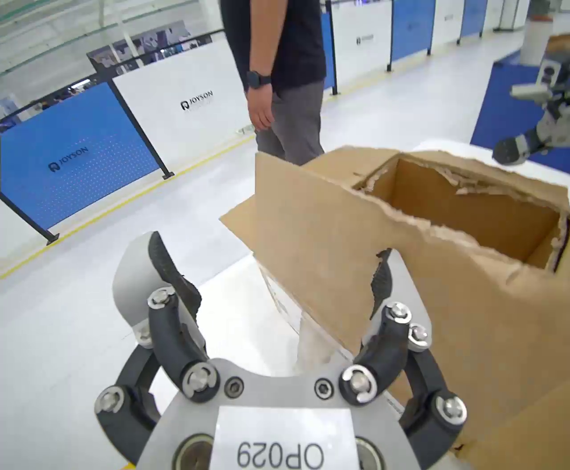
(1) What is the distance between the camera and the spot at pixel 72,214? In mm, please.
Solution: Seen from the camera, the spot at pixel 72,214 lies at a depth of 2275 mm.
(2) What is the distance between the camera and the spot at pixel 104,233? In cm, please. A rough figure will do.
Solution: Looking through the camera, the spot at pixel 104,233 is about 201 cm away.
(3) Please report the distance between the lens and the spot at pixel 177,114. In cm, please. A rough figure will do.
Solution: From the lens, the spot at pixel 177,114 is about 237 cm away.
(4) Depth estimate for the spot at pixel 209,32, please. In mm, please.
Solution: The range from the camera to the spot at pixel 209,32 is 2141 mm.
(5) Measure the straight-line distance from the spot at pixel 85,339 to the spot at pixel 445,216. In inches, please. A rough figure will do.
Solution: The segment joining the spot at pixel 85,339 and the spot at pixel 445,216 has a length of 71 in.
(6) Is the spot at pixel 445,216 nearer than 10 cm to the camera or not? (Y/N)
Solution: N
